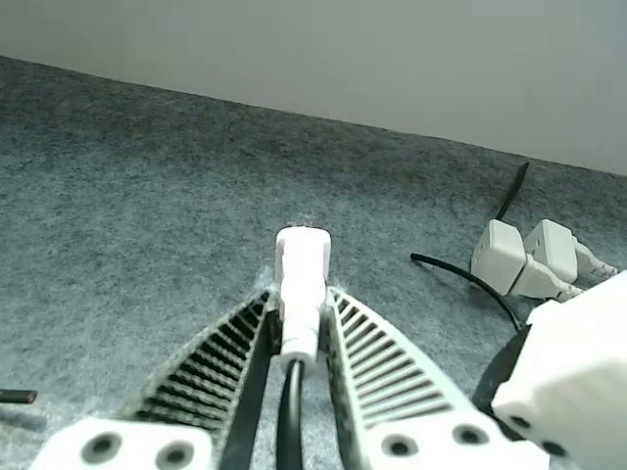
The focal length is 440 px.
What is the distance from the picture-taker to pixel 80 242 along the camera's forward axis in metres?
0.23

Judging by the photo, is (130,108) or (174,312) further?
(130,108)

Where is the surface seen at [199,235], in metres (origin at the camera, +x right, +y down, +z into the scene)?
(-0.065, 0.000, 0.253)

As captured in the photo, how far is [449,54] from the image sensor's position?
348mm

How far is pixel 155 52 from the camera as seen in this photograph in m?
0.34

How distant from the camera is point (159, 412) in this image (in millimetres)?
81

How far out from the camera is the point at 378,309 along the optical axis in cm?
24.1

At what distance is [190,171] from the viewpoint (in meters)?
0.29

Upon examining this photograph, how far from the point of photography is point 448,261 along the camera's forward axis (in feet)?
0.93

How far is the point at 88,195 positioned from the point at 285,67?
180mm

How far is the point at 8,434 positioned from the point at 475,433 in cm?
16.9

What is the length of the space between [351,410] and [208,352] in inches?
1.37

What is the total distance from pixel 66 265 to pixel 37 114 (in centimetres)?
14.5

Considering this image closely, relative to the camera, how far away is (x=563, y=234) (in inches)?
11.01

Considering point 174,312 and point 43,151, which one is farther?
point 43,151

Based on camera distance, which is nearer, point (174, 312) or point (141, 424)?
point (141, 424)

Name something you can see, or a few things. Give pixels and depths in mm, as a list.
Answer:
- plain pale wall (392, 59): 349 mm
- thin white plug (302, 267): 128 mm

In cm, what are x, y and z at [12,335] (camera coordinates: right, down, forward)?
(-12.8, 4.3, 18.9)
